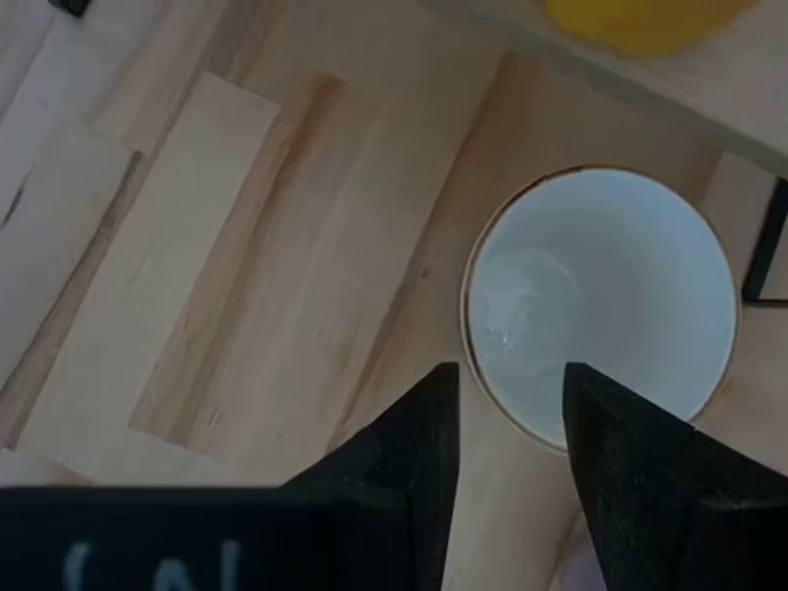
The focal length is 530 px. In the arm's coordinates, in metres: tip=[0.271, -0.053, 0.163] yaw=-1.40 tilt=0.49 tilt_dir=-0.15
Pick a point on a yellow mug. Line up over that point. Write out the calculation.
Yellow mug: at (649, 27)
Spot straight below the gripper: (475, 383)
Error right in the picture ≈ 0.036 m
Error up in the picture ≈ 0.090 m
Picture right, in the arm's axes = (cos(yaw), sin(yaw)) = (cos(-1.40), sin(-1.40)) = (0.170, -0.985)
Picture up, in the arm's axes = (-sin(yaw), cos(yaw)) = (0.985, 0.170)
Move = error right * picture right + error up * picture up = 0.036 * (0.170, -0.985) + 0.090 * (0.985, 0.170) = (0.095, -0.020) m
Target = tip + move = (0.271, -0.053) + (0.095, -0.020) = (0.366, -0.073) m
Distance to move = sqrt(0.095^2 + (-0.020)^2) = 0.097 m
Lined up before moving (within 0.02 m)? 0.097 >= 0.02, so no
